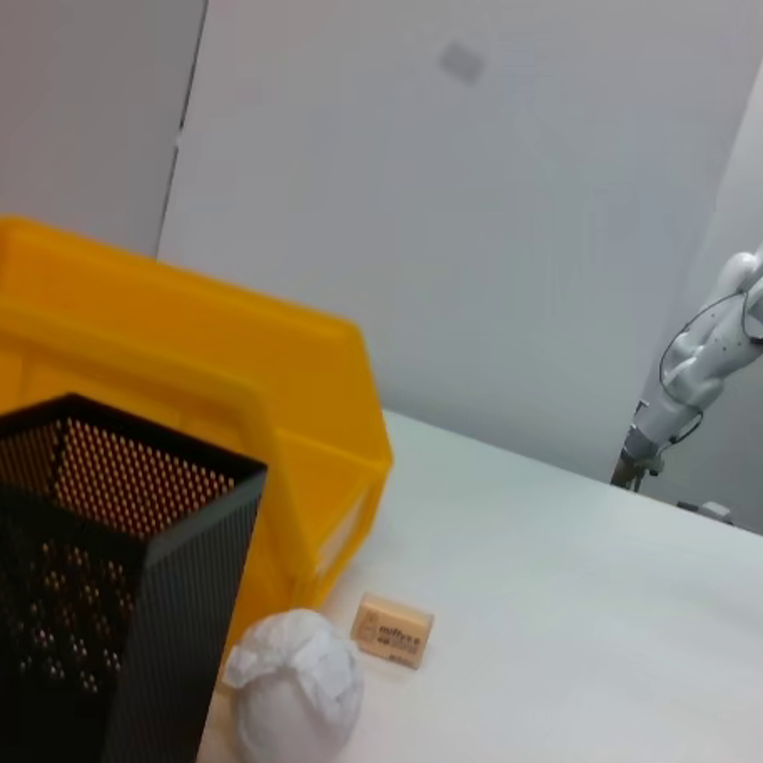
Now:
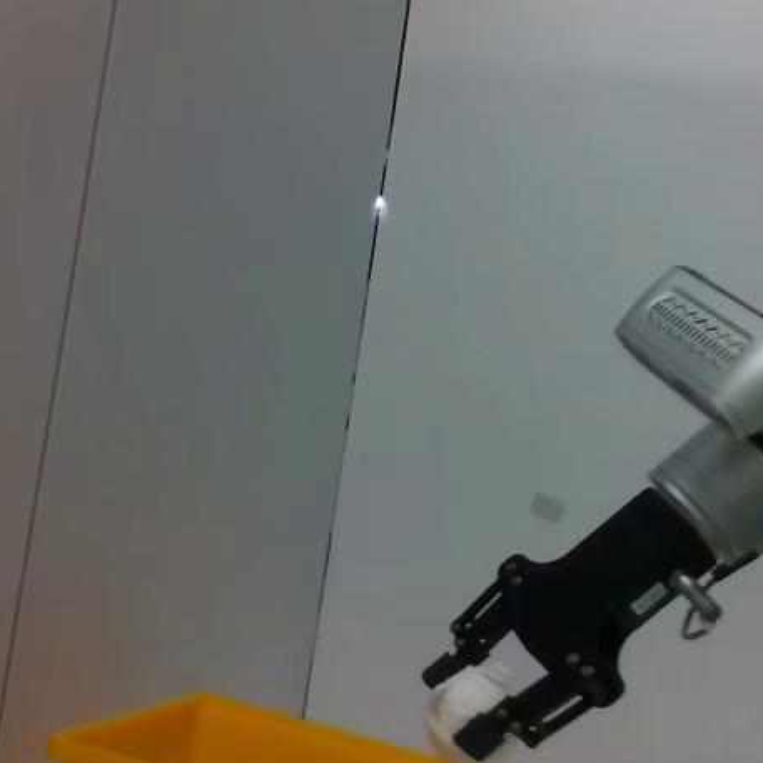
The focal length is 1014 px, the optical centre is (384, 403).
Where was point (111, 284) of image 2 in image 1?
out of view
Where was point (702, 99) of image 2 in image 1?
out of view
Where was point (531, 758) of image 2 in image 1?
[401, 345]
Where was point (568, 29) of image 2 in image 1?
out of view
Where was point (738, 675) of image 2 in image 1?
[638, 274]
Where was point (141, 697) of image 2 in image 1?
out of view
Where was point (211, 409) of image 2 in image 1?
out of view
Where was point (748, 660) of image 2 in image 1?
[652, 259]
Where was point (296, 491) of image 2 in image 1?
out of view
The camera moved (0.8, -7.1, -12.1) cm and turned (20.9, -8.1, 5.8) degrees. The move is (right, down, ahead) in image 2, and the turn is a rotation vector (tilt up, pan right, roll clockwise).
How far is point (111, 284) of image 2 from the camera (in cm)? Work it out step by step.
In image 1: out of view, so can't triangulate
Depth ~ 61.3 cm
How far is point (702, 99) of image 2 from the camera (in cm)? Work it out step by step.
In image 1: out of view, so can't triangulate
Depth ~ 86.1 cm
